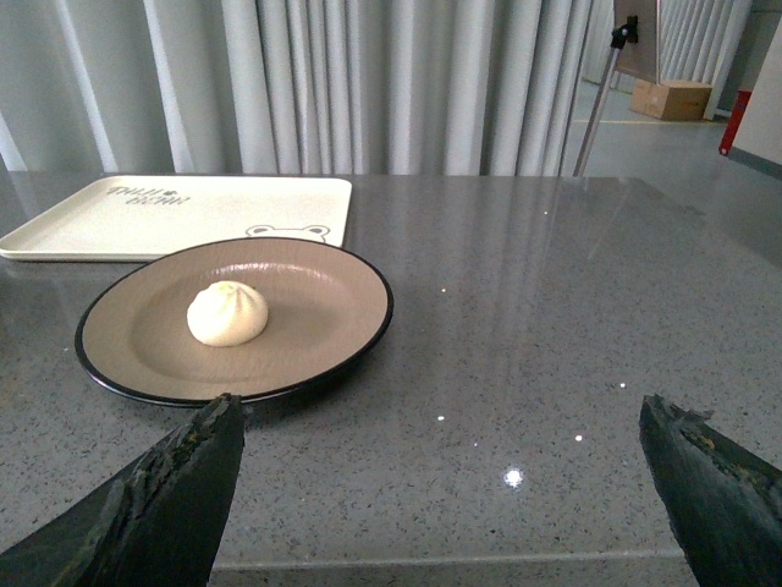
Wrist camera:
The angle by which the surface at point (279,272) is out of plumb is 57 degrees.
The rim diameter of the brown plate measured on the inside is 209 millimeters.
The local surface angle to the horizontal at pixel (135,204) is 2 degrees.
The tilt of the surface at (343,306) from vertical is 63 degrees.
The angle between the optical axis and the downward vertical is 60 degrees.
